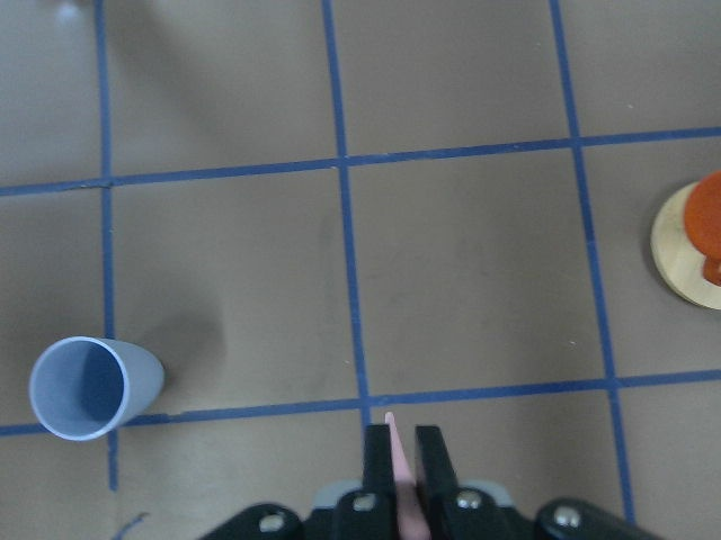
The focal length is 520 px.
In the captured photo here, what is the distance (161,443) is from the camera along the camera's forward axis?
49.9 cm

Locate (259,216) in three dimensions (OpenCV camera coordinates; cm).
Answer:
(-10.2, -5.3, 52.1)

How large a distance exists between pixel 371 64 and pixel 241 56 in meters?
0.13

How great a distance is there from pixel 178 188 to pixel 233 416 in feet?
0.76

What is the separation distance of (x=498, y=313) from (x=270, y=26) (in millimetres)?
374

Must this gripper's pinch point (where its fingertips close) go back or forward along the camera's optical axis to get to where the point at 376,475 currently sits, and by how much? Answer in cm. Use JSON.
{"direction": "back", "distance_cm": 3.3}

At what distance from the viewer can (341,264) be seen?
0.51 meters

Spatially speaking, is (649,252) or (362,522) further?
(649,252)

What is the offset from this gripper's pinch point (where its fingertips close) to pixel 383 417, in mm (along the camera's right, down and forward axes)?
(8, 82, 336)

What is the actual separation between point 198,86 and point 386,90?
193 millimetres

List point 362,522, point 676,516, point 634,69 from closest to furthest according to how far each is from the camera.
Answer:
point 362,522, point 676,516, point 634,69

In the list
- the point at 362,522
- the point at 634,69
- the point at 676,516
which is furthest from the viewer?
the point at 634,69

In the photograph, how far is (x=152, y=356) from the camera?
0.49 m

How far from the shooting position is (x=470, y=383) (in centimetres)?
49.8

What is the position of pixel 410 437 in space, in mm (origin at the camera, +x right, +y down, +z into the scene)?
(45, 157, 493)

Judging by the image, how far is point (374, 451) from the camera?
5.54 inches

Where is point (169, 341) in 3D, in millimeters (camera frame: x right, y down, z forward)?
(-188, 69, 509)

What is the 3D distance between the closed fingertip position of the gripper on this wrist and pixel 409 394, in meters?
0.34

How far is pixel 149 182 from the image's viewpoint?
0.53 m

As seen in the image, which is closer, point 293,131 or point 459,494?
point 459,494

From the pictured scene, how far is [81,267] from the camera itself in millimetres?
520

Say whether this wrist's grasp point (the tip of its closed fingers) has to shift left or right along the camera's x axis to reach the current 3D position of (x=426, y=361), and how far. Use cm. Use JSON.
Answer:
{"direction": "right", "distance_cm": 4.9}

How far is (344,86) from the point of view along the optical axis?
534 mm

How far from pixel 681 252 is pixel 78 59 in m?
0.63

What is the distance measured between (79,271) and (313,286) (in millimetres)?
234

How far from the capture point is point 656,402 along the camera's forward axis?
1.614ft
